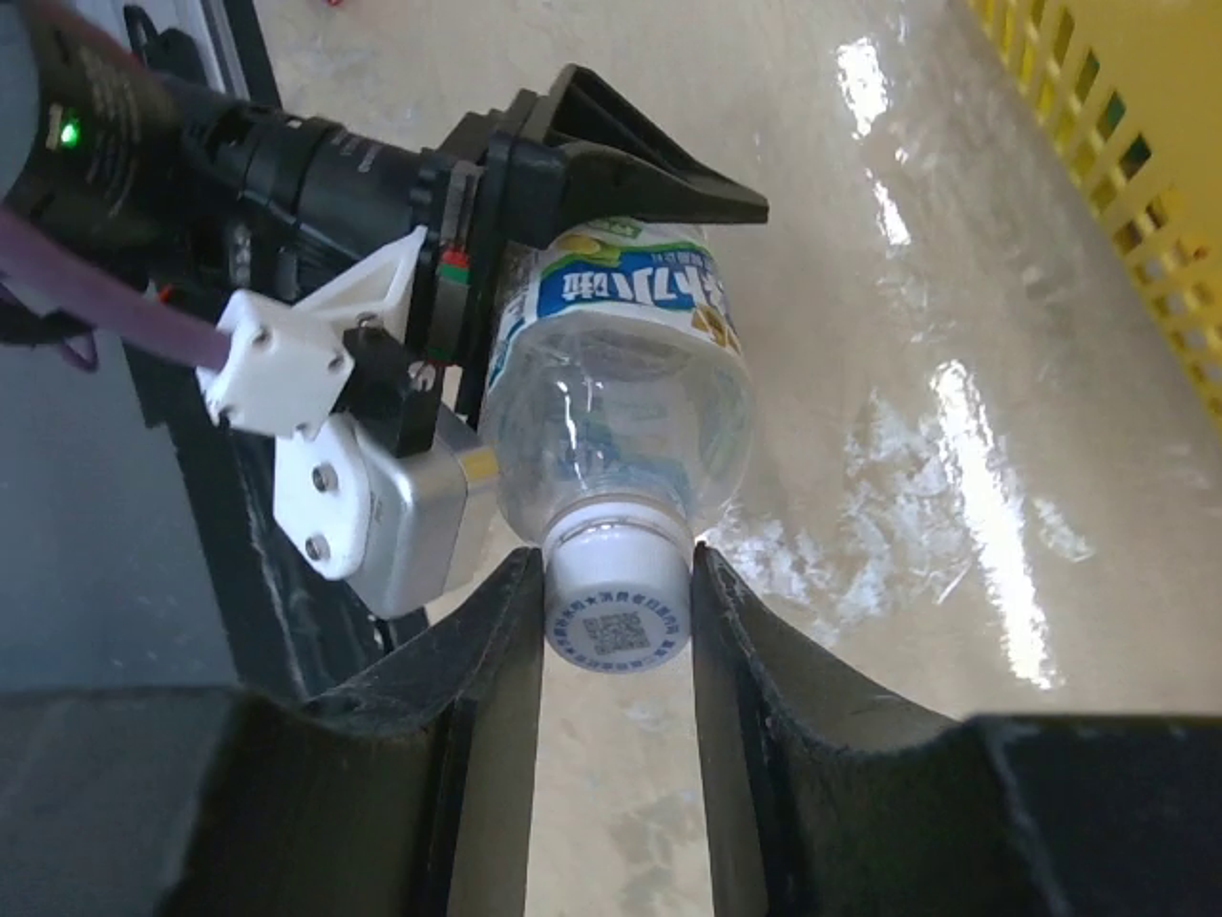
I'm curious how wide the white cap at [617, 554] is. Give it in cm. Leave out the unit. 2.5
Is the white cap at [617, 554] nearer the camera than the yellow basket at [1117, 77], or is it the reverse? white cap
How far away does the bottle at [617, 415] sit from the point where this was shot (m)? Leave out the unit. 0.163
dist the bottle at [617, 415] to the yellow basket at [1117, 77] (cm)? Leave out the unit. 17.4
